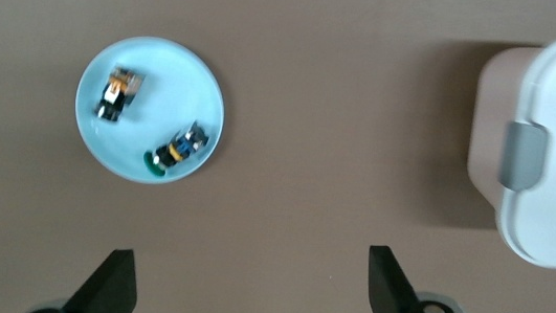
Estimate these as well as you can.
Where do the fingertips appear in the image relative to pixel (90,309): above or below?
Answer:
Above
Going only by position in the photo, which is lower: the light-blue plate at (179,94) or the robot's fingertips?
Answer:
The robot's fingertips
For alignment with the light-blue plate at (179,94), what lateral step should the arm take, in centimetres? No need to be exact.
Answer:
12 centimeters left
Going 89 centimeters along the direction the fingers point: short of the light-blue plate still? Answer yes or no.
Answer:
No
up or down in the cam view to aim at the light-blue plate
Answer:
Up
